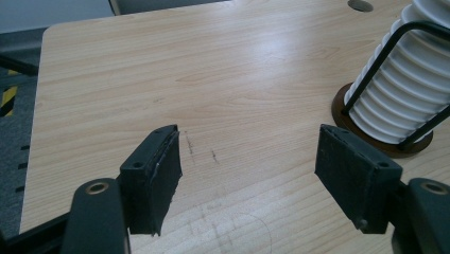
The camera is 202 mm above the work surface.
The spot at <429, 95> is 76 mm above the work surface.
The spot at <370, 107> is 39 mm above the work surface.
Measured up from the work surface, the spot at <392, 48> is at 97 mm.
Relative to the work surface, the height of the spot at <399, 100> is 63 mm.
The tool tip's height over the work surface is 108 mm.
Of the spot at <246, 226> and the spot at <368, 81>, the spot at <246, 226> is lower.
